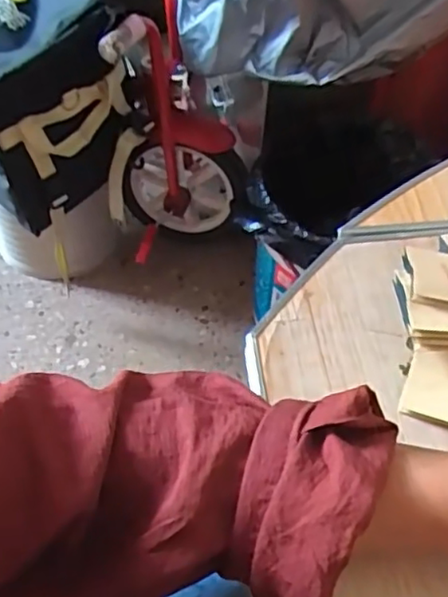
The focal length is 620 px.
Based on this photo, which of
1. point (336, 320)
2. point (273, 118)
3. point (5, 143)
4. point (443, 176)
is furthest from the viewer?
point (273, 118)

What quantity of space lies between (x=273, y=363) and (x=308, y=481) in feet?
0.381

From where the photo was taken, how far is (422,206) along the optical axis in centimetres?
45.3

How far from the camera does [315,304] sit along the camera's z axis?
0.388 metres

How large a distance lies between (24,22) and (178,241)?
53.0cm

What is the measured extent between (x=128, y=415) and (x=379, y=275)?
20.0 cm

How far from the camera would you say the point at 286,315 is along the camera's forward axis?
38.1 cm

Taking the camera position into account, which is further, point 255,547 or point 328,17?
point 328,17

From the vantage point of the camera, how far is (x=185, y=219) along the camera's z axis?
1372 millimetres

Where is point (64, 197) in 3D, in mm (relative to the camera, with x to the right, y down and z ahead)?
(-270, -169, 1052)

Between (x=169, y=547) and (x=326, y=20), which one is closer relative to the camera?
(x=169, y=547)

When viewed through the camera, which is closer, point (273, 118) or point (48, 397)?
point (48, 397)

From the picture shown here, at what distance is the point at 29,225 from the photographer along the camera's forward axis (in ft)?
3.494

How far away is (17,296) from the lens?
133.4 centimetres

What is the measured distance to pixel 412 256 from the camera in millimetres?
373

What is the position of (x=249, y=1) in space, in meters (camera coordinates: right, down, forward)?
(0.034, -0.416, 0.920)

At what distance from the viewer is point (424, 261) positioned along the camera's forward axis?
14.54 inches

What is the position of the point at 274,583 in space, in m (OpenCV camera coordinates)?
(0.021, 0.120, 0.255)

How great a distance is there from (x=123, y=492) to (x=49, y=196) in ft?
2.736

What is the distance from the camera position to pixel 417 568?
294 millimetres

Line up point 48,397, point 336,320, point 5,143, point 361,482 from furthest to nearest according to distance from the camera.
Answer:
point 5,143, point 336,320, point 48,397, point 361,482

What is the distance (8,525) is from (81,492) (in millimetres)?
33

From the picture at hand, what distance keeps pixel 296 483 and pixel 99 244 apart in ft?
3.566
